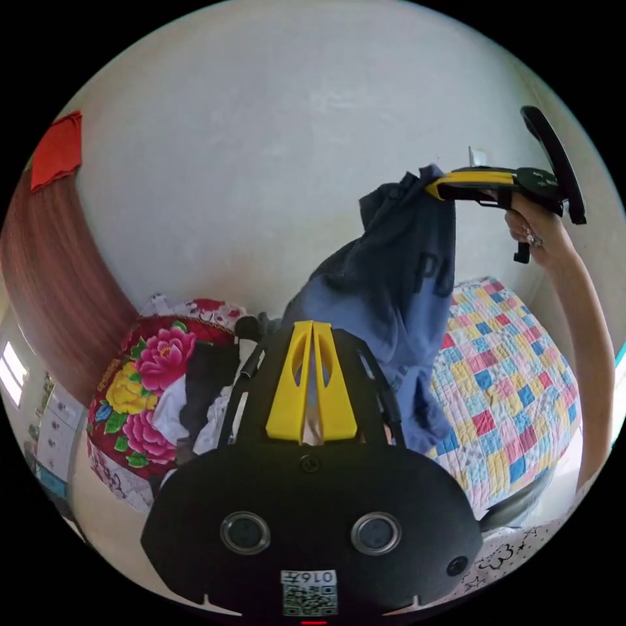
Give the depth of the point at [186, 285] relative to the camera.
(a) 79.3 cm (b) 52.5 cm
(a) 79.3 cm
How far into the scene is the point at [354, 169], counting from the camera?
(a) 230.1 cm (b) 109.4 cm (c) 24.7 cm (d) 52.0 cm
(d) 52.0 cm
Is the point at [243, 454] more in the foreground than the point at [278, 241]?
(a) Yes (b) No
(a) Yes
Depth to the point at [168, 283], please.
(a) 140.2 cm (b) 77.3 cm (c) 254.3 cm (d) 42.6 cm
(b) 77.3 cm
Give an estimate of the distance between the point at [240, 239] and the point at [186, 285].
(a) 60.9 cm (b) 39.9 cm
(b) 39.9 cm
